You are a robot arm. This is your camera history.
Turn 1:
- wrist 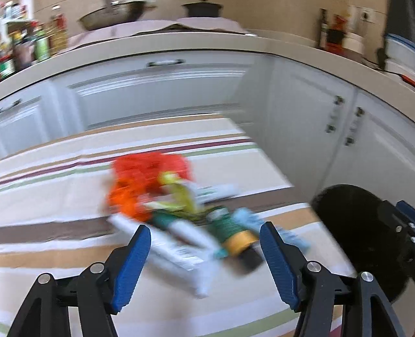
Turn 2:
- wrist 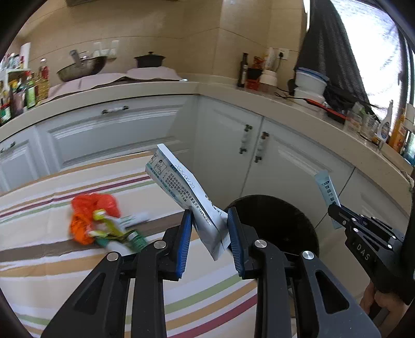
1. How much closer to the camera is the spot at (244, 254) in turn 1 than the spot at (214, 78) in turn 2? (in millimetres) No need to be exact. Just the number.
636
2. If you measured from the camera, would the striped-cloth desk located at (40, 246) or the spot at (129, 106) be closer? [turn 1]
striped-cloth desk located at (40, 246)
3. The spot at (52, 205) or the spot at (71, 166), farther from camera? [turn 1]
spot at (71, 166)
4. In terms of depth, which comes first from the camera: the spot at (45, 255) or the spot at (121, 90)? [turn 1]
spot at (45, 255)
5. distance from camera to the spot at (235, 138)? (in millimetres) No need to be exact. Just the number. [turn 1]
336
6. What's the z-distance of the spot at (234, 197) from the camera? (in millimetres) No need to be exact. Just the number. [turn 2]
737
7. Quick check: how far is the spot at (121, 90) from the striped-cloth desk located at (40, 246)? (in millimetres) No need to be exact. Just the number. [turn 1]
559
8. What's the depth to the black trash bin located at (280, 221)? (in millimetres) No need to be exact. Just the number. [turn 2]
435
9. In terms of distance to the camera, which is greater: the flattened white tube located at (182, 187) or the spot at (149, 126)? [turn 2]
spot at (149, 126)
